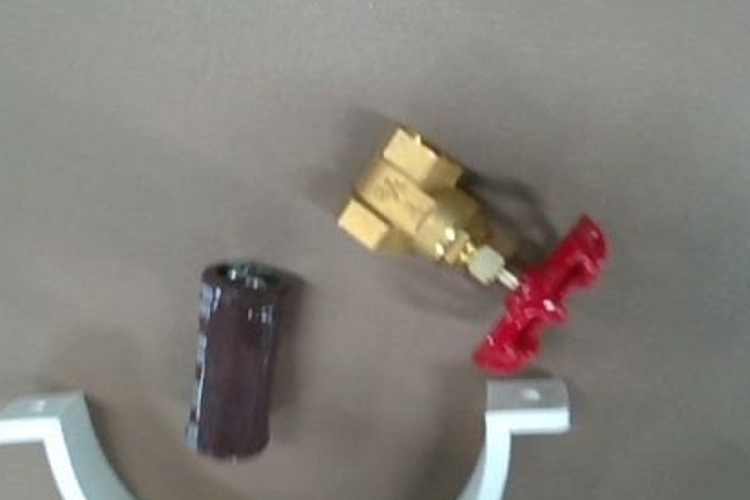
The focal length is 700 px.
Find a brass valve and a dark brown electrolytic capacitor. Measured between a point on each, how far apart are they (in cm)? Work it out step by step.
Brass valve: pixel (406, 205), depth ~ 20.4 cm
Dark brown electrolytic capacitor: pixel (241, 299), depth ~ 21.6 cm
Gap in the image plane ~ 5.7 cm
Depth gap = 21.6 - 20.4 = 1.2 cm
Distance = sqrt(gap in the image plane**2 + depth gap**2) = sqrt(5.7**2 + 1.2**2) = 5.8 cm
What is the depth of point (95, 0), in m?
0.22
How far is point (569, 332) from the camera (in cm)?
23.3
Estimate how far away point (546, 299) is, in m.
0.18
